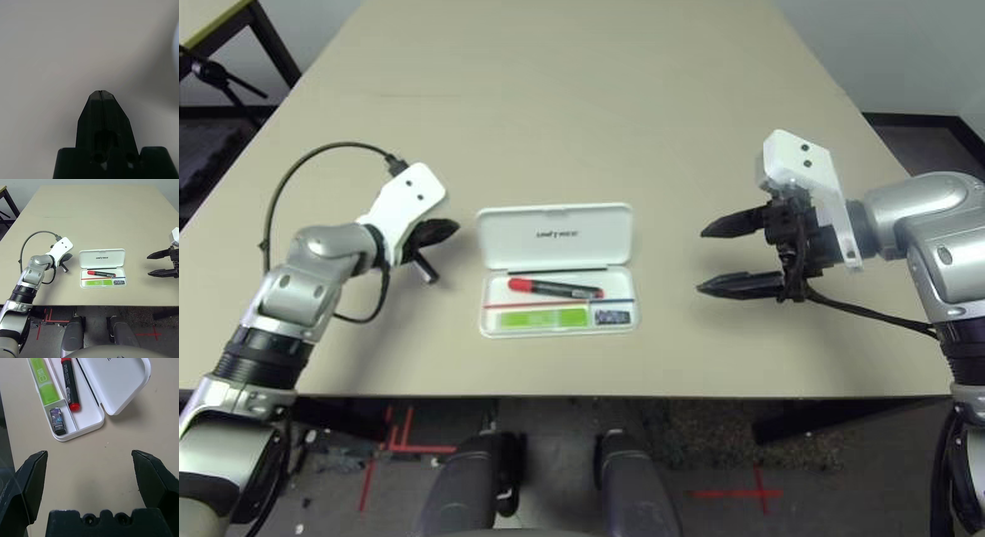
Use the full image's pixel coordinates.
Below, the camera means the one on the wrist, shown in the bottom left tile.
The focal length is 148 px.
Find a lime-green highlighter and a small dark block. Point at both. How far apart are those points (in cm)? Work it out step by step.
Lime-green highlighter: at (44, 384), depth ≈ 24.8 cm
Small dark block: at (57, 420), depth ≈ 22.7 cm
Difference across the image ≈ 7.1 cm
Depth difference = 24.8 - 22.7 = 2.1 cm
Total distance = sqrt(difference across the image^2 + depth difference^2) = sqrt(7.1^2 + 2.1^2) = 7.4 cm
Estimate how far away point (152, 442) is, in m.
0.224
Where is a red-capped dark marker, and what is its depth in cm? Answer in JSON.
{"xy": [70, 383], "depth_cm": 24.2}
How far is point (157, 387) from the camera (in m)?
0.247
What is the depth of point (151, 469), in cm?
9.0
